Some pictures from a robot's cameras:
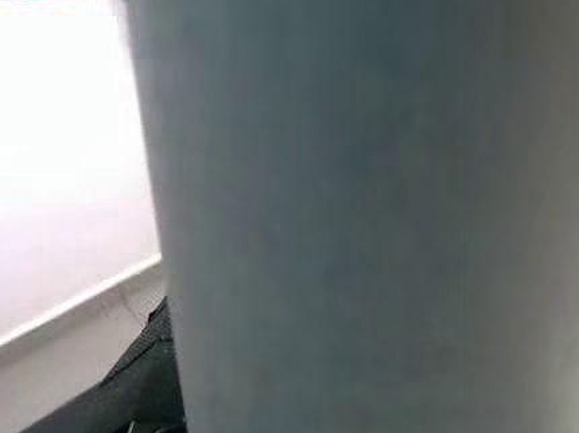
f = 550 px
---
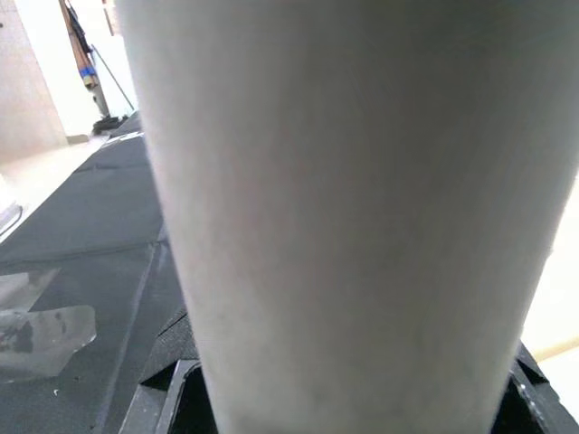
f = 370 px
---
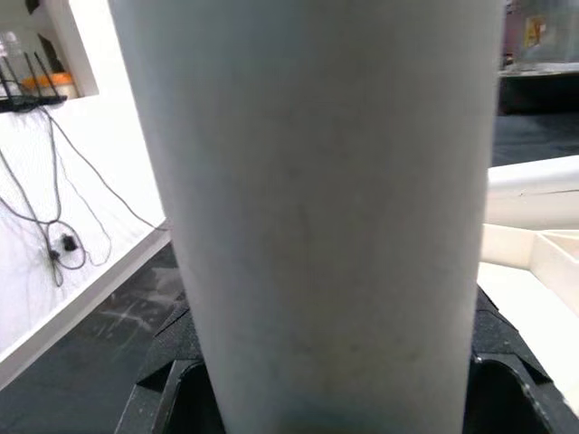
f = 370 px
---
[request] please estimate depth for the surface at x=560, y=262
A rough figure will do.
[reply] 25 centimeters
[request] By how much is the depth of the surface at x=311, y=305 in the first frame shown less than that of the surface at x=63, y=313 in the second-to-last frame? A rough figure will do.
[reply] 21 centimeters
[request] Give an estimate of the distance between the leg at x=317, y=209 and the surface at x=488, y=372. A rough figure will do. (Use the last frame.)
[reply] 5 centimeters
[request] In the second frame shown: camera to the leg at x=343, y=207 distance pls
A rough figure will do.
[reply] 4 centimeters
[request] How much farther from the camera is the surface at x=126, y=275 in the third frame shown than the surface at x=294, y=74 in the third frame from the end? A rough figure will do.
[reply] 34 centimeters
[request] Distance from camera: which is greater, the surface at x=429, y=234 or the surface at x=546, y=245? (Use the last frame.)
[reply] the surface at x=546, y=245
